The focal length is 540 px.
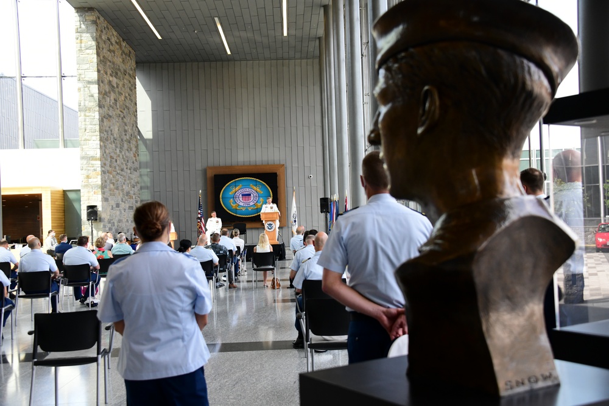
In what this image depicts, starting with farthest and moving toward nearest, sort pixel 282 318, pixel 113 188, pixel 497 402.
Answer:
pixel 113 188 > pixel 282 318 > pixel 497 402

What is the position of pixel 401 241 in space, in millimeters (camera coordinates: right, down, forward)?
(395, 158, 2211)

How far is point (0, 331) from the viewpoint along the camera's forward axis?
5.93 meters

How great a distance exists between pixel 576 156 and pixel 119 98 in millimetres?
19664

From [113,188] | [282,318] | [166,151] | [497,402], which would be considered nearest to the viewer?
[497,402]

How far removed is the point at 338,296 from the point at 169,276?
84 centimetres

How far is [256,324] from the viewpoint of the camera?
23.4ft

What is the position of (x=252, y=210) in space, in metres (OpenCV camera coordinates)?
(-2.13, 0.30, 22.28)

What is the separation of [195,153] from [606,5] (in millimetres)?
20824

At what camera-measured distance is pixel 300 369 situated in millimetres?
4918

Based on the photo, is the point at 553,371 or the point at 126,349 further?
the point at 126,349

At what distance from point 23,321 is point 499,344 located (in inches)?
337

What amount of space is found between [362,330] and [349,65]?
10858 mm

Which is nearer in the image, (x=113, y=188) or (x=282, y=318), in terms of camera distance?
(x=282, y=318)

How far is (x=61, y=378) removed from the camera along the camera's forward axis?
16.3ft

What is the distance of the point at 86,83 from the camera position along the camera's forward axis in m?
17.3

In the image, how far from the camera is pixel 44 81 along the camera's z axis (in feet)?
61.7

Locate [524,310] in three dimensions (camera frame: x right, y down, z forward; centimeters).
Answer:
(39, 19, 97)

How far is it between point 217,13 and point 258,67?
16.5ft

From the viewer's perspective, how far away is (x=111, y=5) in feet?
57.2

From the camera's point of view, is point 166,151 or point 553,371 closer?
point 553,371

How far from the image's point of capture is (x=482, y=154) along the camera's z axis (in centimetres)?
98

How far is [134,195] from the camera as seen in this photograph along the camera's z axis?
2106cm
